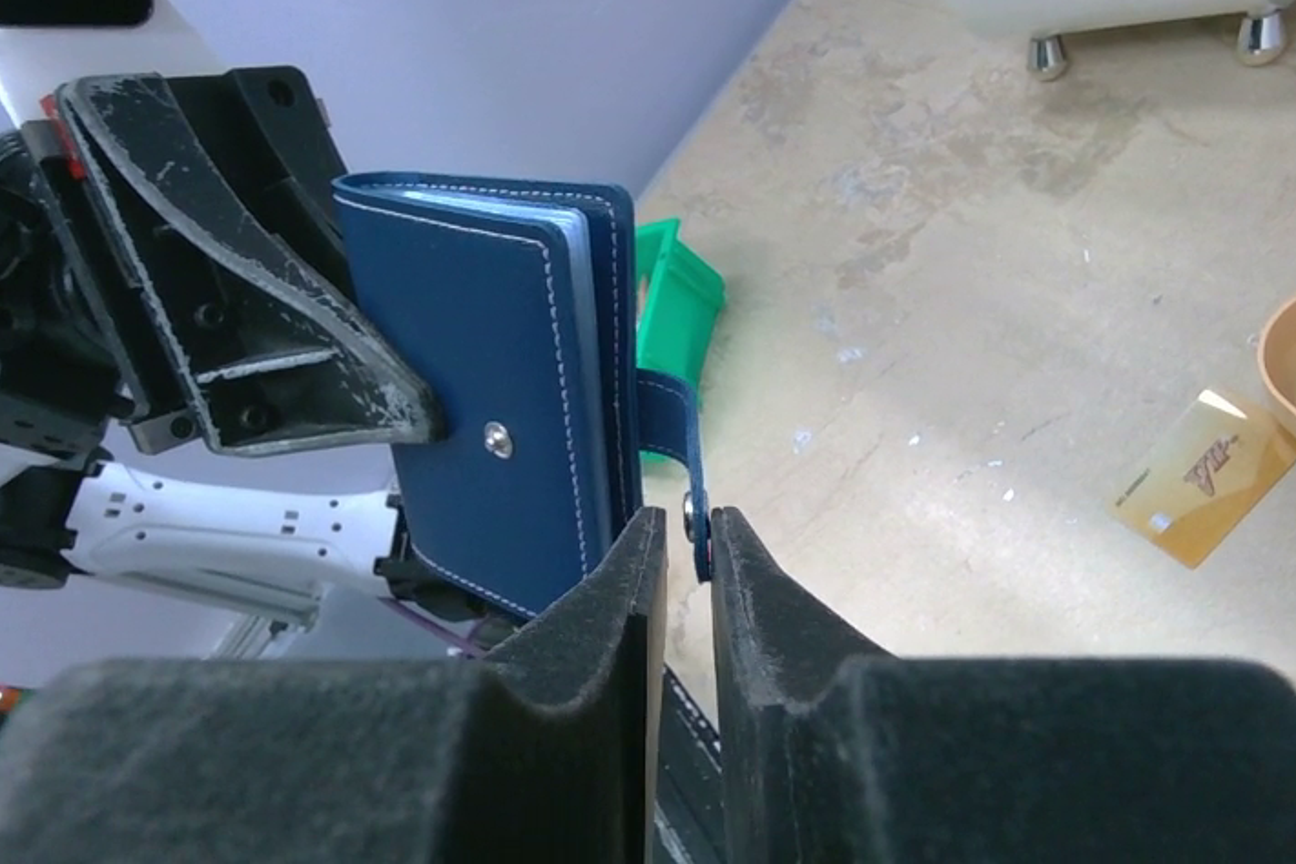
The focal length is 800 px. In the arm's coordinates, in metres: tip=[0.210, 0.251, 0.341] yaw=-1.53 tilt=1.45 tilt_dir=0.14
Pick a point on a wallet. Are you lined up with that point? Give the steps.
Wallet: pixel (491, 261)
Spot straight below the gripper: (1101, 744)
Offset right in the picture ≈ -0.019 m
Offset up in the picture ≈ 0.046 m
Picture right, in the arm's axes = (cos(yaw), sin(yaw)) = (cos(-1.53), sin(-1.53)) = (0.041, -0.999)
Picture up, in the arm's axes = (-sin(yaw), cos(yaw)) = (0.999, 0.041)
Move = offset right * picture right + offset up * picture up = -0.019 * (0.041, -0.999) + 0.046 * (0.999, 0.041) = (0.045, 0.021) m
New position = tip + move = (0.210, 0.251) + (0.045, 0.021) = (0.255, 0.272) m
Distance to move = sqrt(0.045^2 + 0.021^2) = 0.050 m
Lined up (within 0.02 m)? 0.050 >= 0.02, so no
